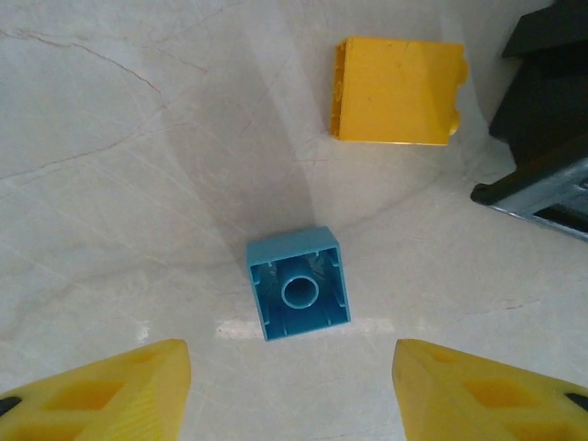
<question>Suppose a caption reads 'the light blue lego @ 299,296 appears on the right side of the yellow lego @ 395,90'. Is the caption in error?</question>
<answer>yes</answer>
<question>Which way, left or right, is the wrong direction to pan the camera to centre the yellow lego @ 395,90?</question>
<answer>left</answer>
